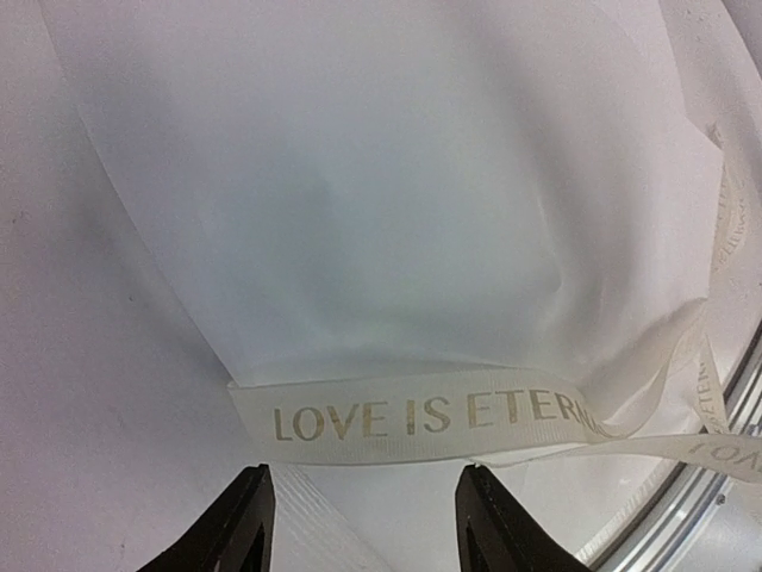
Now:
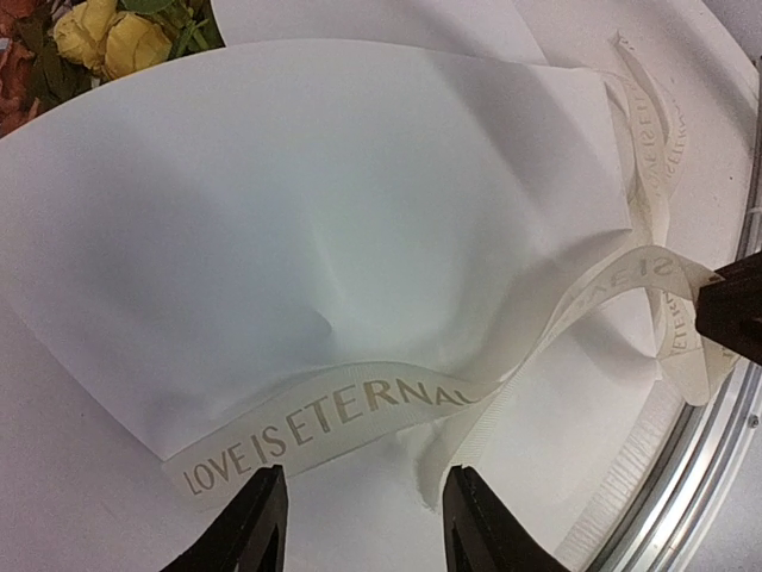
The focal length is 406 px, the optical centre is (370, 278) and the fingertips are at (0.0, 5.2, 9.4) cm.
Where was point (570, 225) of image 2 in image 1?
[683, 282]
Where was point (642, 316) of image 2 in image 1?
[687, 385]
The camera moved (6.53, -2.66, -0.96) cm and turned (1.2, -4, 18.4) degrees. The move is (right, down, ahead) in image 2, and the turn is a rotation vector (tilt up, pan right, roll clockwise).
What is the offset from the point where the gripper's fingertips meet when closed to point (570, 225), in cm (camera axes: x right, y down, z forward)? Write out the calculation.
Same point in image 1: (683, 282)
Lens distortion: too large to triangulate
Depth ≈ 15.3 cm
Right of the camera ≈ 8.3 cm
Down from the camera ≈ -2.2 cm
Offset = (right, down, depth) − fingertips = (8.3, -2.2, 15.3) − (0.0, 5.2, 9.4) = (8.3, -7.4, 5.9) cm
Between the fingers? no
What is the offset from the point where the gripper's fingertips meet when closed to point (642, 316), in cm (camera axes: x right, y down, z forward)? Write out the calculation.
Same point in image 1: (687, 385)
Lens distortion: too large to triangulate
Depth ≈ 16.3 cm
Right of the camera ≈ 12.9 cm
Down from the camera ≈ 1.8 cm
Offset = (right, down, depth) − fingertips = (12.9, 1.8, 16.3) − (0.0, 5.2, 9.4) = (12.9, -3.4, 6.9) cm
Between the fingers? no
